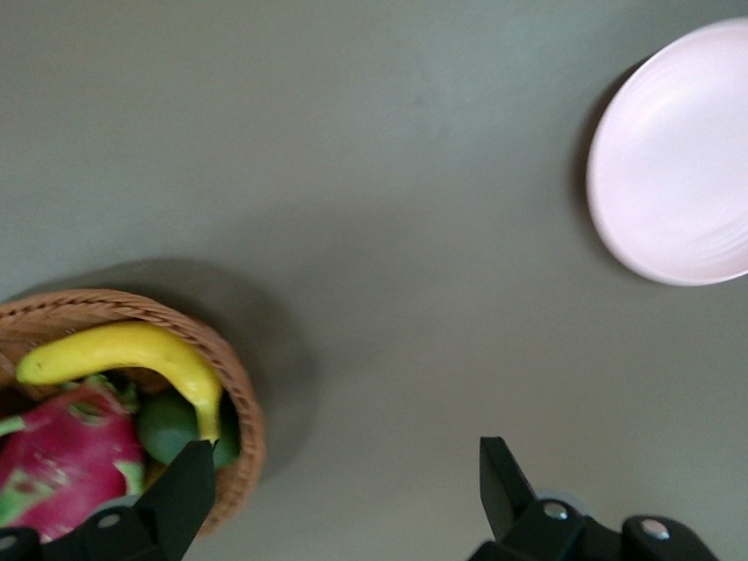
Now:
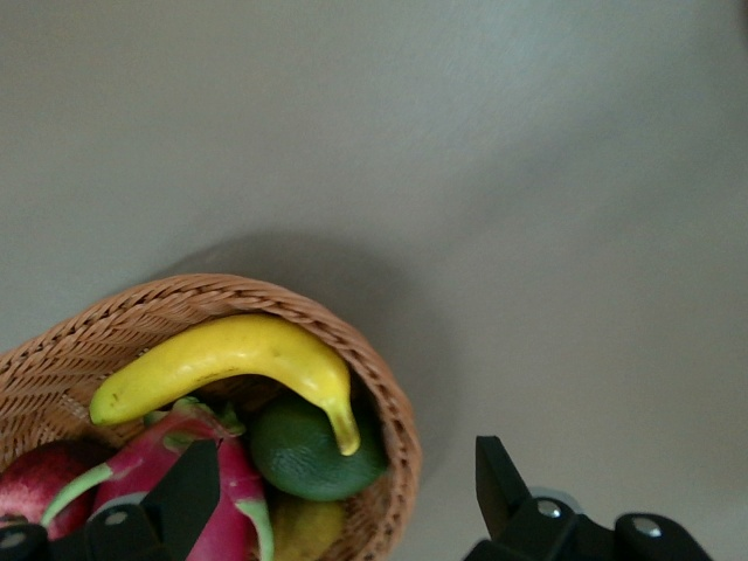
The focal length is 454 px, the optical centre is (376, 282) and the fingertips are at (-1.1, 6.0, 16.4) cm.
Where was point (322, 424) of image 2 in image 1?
[194, 417]
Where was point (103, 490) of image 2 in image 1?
[14, 438]
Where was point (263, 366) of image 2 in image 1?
[158, 366]
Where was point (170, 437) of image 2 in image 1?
[75, 406]
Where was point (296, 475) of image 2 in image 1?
[166, 450]
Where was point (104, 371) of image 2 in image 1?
[36, 339]
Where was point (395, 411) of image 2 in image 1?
[250, 418]
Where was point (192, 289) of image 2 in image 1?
[112, 302]
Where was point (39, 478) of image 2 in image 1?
out of view
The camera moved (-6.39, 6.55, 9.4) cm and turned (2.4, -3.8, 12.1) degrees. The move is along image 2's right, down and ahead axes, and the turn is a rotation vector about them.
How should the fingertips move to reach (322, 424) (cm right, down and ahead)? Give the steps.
In image 1: (194, 417)
Lens distortion: small
Corrected for the turn = (194, 417) rotated by (-2.4, 3.8, -12.1) degrees = (259, 467)
Shift in x = 259 - 322 = -63 px
Pixels from centre = 259 - 376 = -117 px
Depth = (focal length * move right - pixels from centre * move ahead) / shift = (454 * (-6.39) - (-117) * 9.4) / (-63) = (-2901.06 - (-1099.8)) / (-63) = -1801.26 / (-63) = 28.6 cm
Right of the camera = (x - centre x) * depth / focal length = (322 - 376) * 28.6 / 454 = -3.4 cm
Down from the camera = (y - centre y) * depth / focal length = (424 - 282) * 28.6 / 454 = 8.9 cm
Offset = (right, down, depth) - fingertips = (-3.4, 8.9, 28.6) - (-1.1, 6.0, 16.4) = (-2.3, 2.9, 12.2) cm
Would the fingertips close on that exact spot? no
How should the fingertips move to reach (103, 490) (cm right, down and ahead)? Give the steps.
In image 1: (14, 438)
Lens distortion: small
Corrected for the turn = (14, 438) rotated by (-2.4, 3.8, -12.1) degrees = (95, 519)
Shift in y = 519 - 490 = 29 px
Pixels from centre = 519 - 282 = 237 px
Depth = (focal length * move down - pixels from centre * move ahead) / shift = (454 * 6.55 - 237 * 9.4) / 29 = (2973.7 - 2227.8) / 29 = 745.9 / 29 = 25.7 cm
Right of the camera: about -15.7 cm
Down from the camera: about 11.9 cm
Offset = (right, down, depth) - fingertips = (-15.7, 11.9, 25.7) - (-1.1, 6.0, 16.4) = (-14.6, 5.9, 9.3) cm
Would the fingertips close on that exact spot? no
